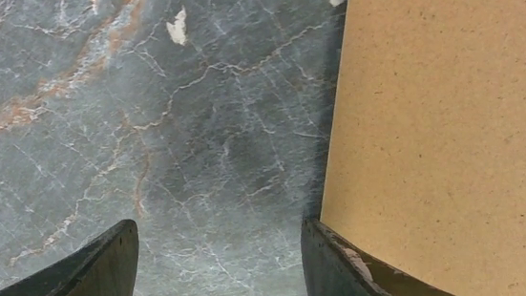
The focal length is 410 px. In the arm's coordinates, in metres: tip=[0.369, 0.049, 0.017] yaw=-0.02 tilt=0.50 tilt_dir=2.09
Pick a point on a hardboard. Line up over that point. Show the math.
Hardboard: pixel (474, 181)
Going straight down, the gripper lands at: (225, 213)
Error right in the image ≈ 0.080 m
Error up in the image ≈ 0.026 m
Image right, in the arm's axes = (cos(yaw), sin(yaw)) = (cos(-0.02), sin(-0.02)) = (1.000, -0.020)
Image up, in the arm's axes = (-sin(yaw), cos(yaw)) = (0.020, 1.000)
Move = error right · image right + error up · image up = 0.080 · (1.000, -0.020) + 0.026 · (0.020, 1.000) = (0.081, 0.024) m
Goal = tip + move = (0.369, 0.049) + (0.081, 0.024) = (0.450, 0.073) m
Length of the move = √(0.081² + 0.024²) = 0.084 m
Lined up to begin with (within 0.02 m)? 0.084 ≥ 0.02, so no
